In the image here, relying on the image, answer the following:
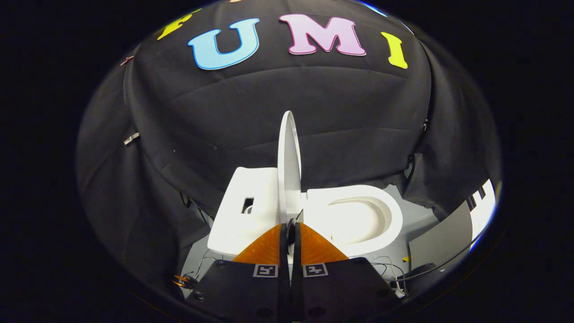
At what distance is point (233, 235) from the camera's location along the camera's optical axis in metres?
0.321

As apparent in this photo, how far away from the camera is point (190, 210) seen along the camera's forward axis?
847 millimetres

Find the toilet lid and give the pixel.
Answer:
(289, 161)

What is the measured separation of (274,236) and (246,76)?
0.647m

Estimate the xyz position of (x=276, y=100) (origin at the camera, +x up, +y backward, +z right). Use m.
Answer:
(0.334, -0.579, -0.062)

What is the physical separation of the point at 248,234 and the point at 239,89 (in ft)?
2.032

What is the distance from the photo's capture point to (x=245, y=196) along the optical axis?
1.445 feet

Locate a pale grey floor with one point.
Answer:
(421, 215)

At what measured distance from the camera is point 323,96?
581 mm

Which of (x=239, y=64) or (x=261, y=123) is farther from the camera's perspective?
(x=261, y=123)

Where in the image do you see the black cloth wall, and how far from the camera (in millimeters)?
(287,107), 605 millimeters

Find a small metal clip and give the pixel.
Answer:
[131,139]

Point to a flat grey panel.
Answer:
(441, 237)

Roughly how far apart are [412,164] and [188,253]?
204.4cm

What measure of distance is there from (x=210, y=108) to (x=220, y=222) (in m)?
0.554

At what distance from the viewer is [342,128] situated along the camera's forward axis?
0.699 meters

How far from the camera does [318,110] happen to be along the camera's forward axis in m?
0.626

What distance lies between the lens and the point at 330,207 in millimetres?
593

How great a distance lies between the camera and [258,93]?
547 mm

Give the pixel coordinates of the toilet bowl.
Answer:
[358,220]

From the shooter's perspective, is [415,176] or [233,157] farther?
[415,176]

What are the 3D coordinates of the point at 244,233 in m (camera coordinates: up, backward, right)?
(-0.195, -0.333, -0.119)

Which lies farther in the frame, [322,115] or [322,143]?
[322,143]
